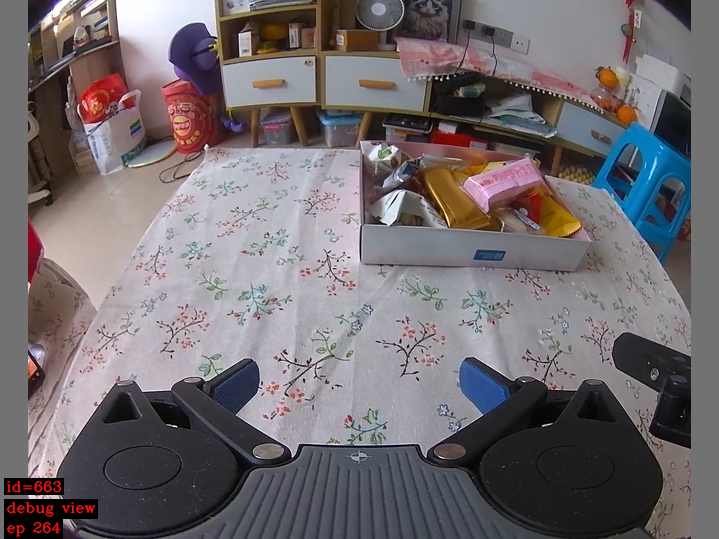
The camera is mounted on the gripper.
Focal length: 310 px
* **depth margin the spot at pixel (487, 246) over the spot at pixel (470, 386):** 0.145 meters
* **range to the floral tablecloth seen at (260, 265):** 0.288 meters
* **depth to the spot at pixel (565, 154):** 1.068 meters
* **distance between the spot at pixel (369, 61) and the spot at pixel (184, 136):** 0.854 meters
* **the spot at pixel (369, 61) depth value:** 0.844 meters
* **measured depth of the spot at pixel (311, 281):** 0.277 meters
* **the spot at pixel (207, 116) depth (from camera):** 1.069 meters
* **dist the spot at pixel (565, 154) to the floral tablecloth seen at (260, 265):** 1.398 meters
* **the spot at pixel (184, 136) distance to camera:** 1.092 meters
